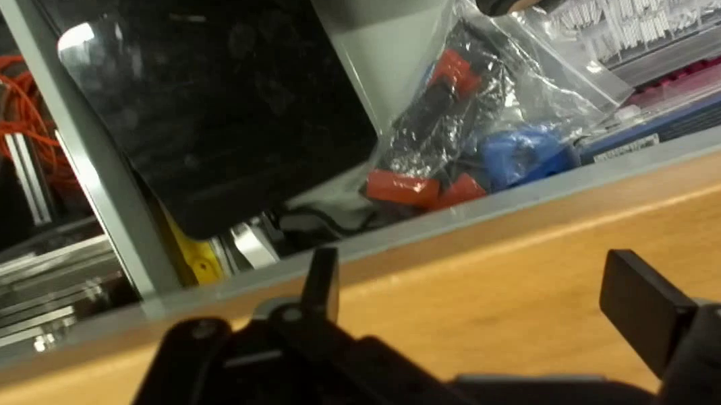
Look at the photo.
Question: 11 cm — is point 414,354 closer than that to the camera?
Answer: No

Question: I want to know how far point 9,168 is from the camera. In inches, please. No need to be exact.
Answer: 46 in

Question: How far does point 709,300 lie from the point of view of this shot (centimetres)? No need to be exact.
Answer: 20 cm

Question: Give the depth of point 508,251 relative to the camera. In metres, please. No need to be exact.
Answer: 0.20 m

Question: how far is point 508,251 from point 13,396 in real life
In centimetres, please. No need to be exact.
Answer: 24 cm

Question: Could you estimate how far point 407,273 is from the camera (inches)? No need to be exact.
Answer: 8 in

